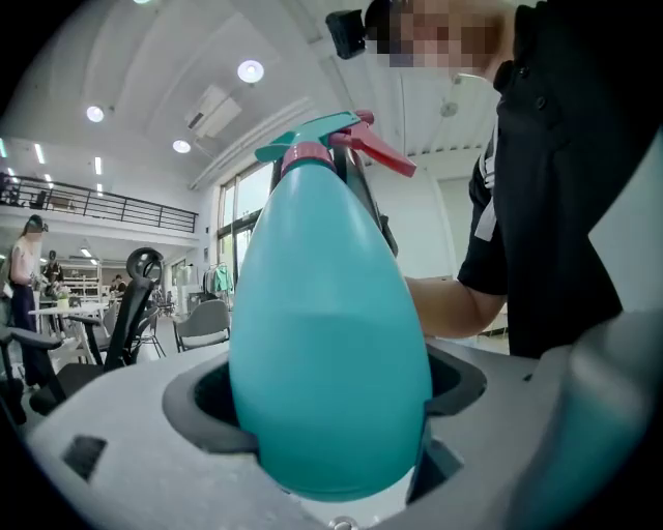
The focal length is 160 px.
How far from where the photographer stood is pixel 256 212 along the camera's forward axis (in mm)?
3304

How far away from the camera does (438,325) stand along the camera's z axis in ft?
0.738

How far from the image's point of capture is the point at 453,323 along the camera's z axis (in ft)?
0.717

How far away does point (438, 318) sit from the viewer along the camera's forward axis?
0.224 m

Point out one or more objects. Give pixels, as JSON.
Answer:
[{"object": "teal spray bottle", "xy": [328, 311]}]

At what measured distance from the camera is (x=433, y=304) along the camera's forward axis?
8.96 inches

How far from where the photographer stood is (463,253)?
1.887 meters

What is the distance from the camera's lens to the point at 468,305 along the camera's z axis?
216 mm
